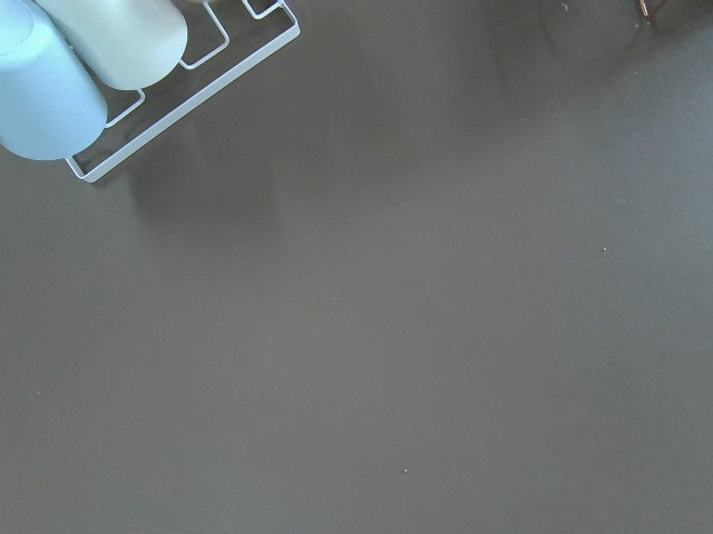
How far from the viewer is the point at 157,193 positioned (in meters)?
0.44

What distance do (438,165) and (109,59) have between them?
0.25 metres

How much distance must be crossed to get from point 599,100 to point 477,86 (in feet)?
0.33

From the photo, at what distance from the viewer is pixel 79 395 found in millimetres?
427

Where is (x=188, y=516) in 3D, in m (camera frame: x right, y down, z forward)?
(-0.133, 0.196, 0.409)

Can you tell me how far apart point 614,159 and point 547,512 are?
0.28 m

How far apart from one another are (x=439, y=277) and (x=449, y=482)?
15.9 centimetres

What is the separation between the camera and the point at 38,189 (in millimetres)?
451

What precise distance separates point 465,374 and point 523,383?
45 millimetres

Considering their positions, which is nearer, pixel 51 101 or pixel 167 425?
pixel 51 101

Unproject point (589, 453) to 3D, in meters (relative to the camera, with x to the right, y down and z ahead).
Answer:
(0.176, 0.139, 0.392)

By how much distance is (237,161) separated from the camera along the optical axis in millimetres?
440

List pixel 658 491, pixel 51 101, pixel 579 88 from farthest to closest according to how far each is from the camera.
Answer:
pixel 579 88 > pixel 658 491 > pixel 51 101

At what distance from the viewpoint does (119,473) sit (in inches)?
16.42

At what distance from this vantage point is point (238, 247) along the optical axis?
43.2cm

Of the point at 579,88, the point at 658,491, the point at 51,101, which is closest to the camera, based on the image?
the point at 51,101

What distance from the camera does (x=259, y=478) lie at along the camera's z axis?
1.342 ft

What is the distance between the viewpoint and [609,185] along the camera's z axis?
415 mm

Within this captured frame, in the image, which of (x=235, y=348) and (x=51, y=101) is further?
(x=235, y=348)

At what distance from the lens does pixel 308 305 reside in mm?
422

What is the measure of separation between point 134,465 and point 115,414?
44 mm

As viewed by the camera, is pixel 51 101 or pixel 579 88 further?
pixel 579 88

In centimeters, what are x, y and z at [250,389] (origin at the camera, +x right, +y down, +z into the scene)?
(-8.6, 9.7, 41.8)
